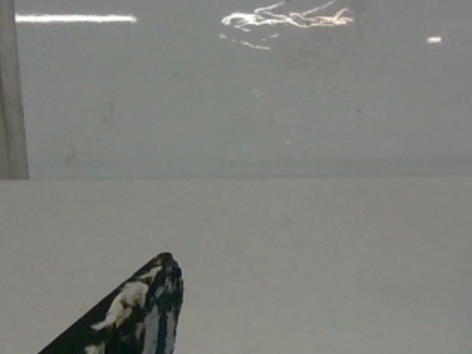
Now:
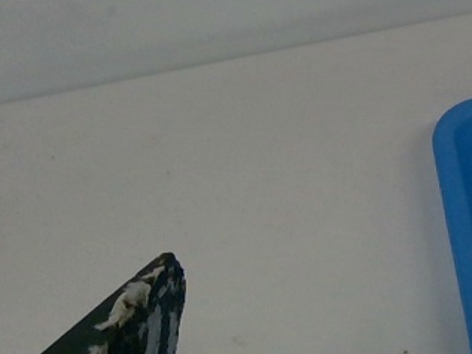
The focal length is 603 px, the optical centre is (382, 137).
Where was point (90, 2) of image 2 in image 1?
[255, 117]
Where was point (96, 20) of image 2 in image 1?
[255, 131]
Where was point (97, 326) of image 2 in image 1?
on the gripper
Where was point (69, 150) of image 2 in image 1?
[219, 220]
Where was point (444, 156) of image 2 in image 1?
out of view
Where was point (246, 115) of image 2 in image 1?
[361, 216]
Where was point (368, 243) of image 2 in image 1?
[459, 316]
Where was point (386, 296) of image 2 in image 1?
out of view
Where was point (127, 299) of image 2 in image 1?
on the gripper
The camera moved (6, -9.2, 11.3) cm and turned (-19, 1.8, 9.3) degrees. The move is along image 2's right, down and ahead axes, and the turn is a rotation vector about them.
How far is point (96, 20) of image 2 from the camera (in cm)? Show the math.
Same point in image 1: (255, 131)
Lens distortion: small
With the camera's turn undone = (255, 131) rotated by (19, -1.8, -9.3) degrees = (211, -53)
Disparity in x = 211 - 96 = 115 px
Pixels from centre = 211 - 382 = -171 px
Depth = (focal length * move right - pixels from centre * move ahead) / disparity = (603 * 6 - (-171) * 11.3) / 115 = (3618 - (-1932.3)) / 115 = 5550.3 / 115 = 48.3 cm
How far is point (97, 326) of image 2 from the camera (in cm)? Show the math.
Same point in image 1: it moves with the camera, so can't triangulate
Depth ~ 7.8 cm
